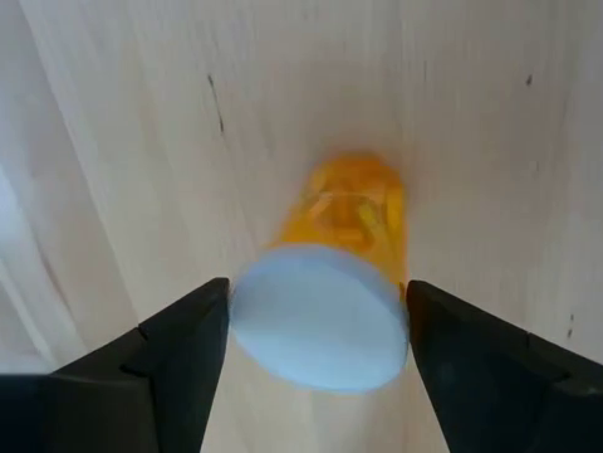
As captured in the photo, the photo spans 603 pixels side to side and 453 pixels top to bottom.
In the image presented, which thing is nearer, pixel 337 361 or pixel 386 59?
pixel 337 361

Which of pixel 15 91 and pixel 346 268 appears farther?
pixel 15 91

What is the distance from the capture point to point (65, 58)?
0.156 m

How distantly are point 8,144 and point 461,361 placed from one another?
0.689ft

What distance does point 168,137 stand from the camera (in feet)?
0.529

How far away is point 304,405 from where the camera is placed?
217mm

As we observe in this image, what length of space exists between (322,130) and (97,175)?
10.7 cm

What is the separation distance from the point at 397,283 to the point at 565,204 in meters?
0.077

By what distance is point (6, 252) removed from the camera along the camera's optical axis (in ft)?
0.732

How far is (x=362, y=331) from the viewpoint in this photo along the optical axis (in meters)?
0.094

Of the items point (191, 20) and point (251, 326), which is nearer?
point (251, 326)

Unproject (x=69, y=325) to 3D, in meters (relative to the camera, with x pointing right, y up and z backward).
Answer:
(-0.142, -0.060, -0.240)

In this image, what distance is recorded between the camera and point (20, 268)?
226 millimetres

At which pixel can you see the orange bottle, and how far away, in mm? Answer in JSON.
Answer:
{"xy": [344, 257], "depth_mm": 92}

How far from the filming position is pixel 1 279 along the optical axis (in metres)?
0.237

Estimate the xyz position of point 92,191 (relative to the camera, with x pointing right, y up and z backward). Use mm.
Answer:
(-98, 16, -185)

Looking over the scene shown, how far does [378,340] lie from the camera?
0.094 metres

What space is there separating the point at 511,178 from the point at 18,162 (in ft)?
0.698
